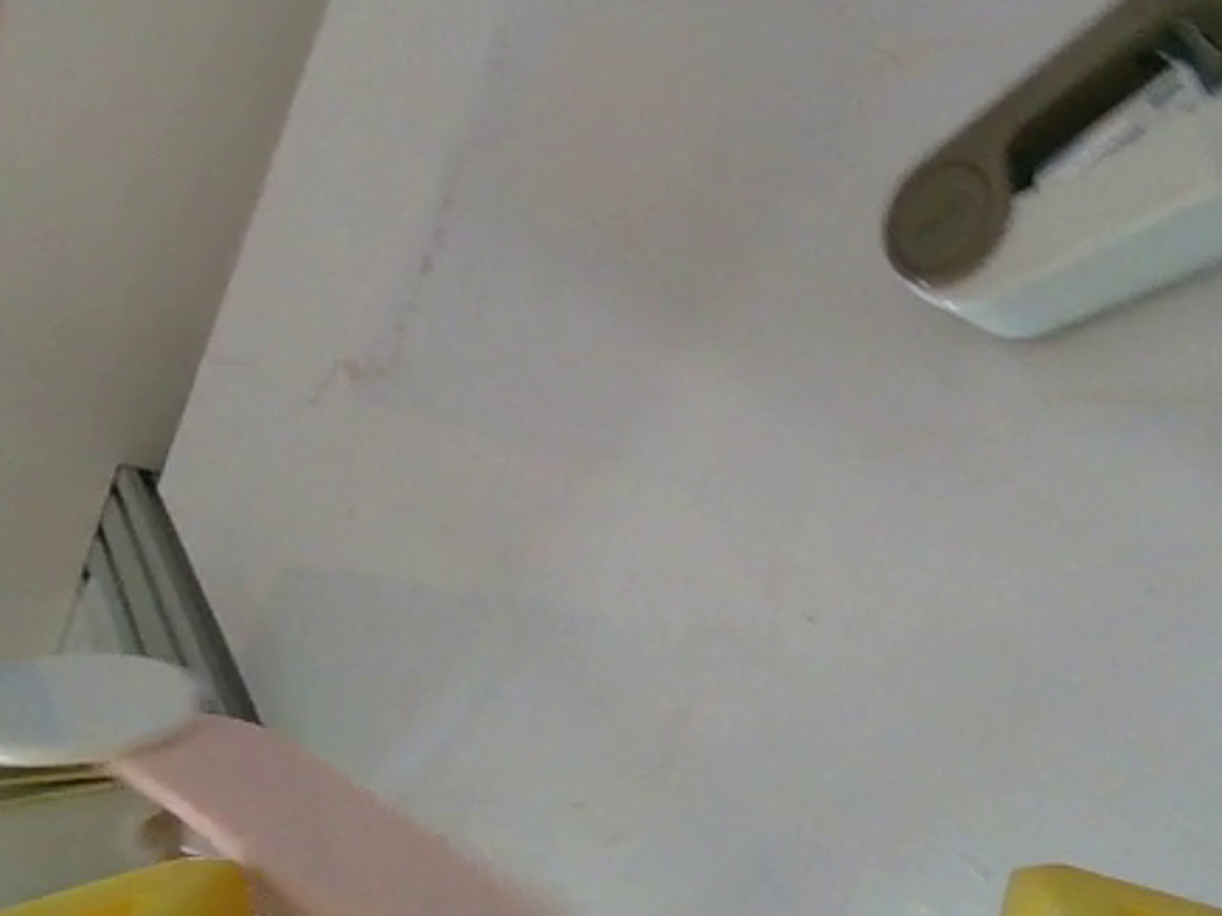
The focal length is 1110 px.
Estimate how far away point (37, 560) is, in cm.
66.4
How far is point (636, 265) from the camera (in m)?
0.308
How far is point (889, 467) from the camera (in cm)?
23.0
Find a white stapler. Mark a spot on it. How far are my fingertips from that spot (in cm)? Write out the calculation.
Where the fingertips would meet: pixel (625, 915), depth ≈ 9.4 cm
White stapler: pixel (1125, 169), depth ≈ 17.4 cm
Ahead = object depth − fingertip depth = 17.4 − 9.4 = 8.0 cm
Right of the fingertips ≈ 8.0 cm
Down from the fingertips ≈ -8.9 cm
Total distance = √(ahead² + right² + down²) = √(8.0² + 8.0² + (-8.9)²) = 14.4 cm
